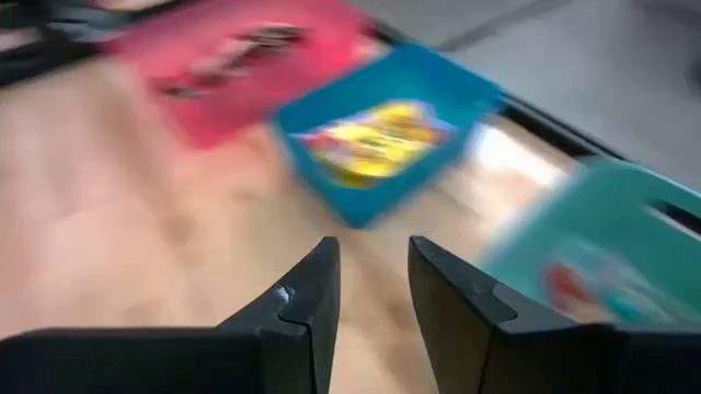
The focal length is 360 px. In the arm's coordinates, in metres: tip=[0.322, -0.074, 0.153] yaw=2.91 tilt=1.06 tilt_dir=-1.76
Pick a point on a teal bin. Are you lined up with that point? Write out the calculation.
Teal bin: pixel (599, 228)
Spot straight below the gripper: (384, 381)
Offset right in the picture ≈ 0.171 m
Offset up in the picture ≈ 0.099 m
Picture right, in the arm's axes = (cos(yaw), sin(yaw)) = (cos(2.91), sin(2.91)) = (-0.973, 0.230)
Picture up, in the arm's axes = (-sin(yaw), cos(yaw)) = (-0.230, -0.973)
Move = offset right × picture right + offset up × picture up = 0.171 × (-0.973, 0.230) + 0.099 × (-0.230, -0.973) = (-0.189, -0.057) m
Goal = tip + move = (0.322, -0.074) + (-0.189, -0.057) = (0.133, -0.131) m
Distance to move = √((-0.189)² + (-0.057)²) = 0.197 m
Lined up (within 0.02 m)? 0.197 ≥ 0.02, so no
